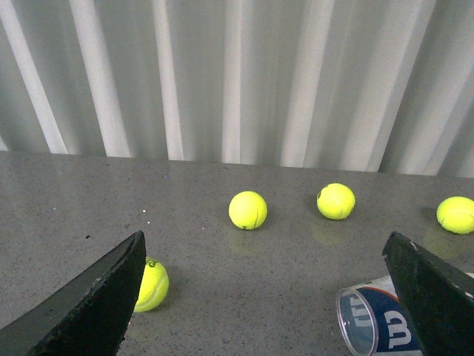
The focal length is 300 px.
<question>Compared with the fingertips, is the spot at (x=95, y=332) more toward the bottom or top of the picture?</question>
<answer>bottom</answer>
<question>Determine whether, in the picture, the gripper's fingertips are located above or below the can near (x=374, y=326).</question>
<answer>above</answer>
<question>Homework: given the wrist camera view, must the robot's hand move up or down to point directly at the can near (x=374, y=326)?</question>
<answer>down</answer>
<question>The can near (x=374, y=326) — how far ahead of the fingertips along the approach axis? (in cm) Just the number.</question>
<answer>10.4</answer>
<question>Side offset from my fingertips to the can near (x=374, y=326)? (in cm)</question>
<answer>12.9 right</answer>
